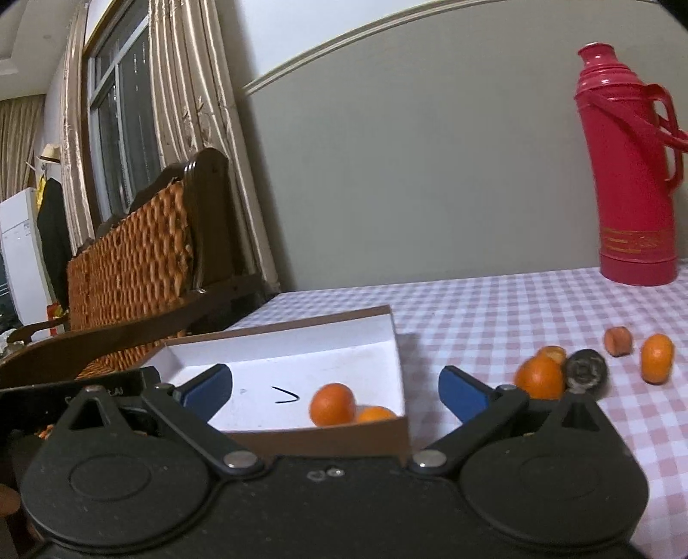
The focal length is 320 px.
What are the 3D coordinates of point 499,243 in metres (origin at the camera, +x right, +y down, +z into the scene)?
(0.291, -0.085, 0.516)

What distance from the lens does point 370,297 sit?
21.99 inches

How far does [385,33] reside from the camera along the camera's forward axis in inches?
19.10

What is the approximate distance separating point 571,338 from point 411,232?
38.6cm

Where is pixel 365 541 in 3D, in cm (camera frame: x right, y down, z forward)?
(0.4, 3.7, 3.7)

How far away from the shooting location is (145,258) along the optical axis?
29.79 inches

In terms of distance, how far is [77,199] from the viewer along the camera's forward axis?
4.546 ft

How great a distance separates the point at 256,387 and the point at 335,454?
0.170 meters

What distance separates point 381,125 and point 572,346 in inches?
19.96

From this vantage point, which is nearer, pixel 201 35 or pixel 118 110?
pixel 201 35

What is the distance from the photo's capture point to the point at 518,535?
0.033 metres

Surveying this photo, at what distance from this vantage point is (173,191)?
67.9 cm

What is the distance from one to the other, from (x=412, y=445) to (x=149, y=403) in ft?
0.586

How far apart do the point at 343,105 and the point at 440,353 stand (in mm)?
527

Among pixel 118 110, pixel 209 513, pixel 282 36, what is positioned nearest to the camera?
pixel 209 513

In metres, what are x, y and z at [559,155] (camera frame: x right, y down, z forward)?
(0.377, -0.230, 0.410)

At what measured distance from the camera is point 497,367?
0.258 metres

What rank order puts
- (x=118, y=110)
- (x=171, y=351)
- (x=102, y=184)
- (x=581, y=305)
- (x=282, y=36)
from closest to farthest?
1. (x=581, y=305)
2. (x=171, y=351)
3. (x=282, y=36)
4. (x=118, y=110)
5. (x=102, y=184)

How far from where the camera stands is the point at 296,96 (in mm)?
626

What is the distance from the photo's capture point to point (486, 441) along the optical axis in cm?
6.3

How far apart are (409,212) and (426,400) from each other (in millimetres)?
423

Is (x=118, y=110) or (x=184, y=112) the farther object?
(x=118, y=110)

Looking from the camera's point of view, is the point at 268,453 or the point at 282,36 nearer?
the point at 268,453
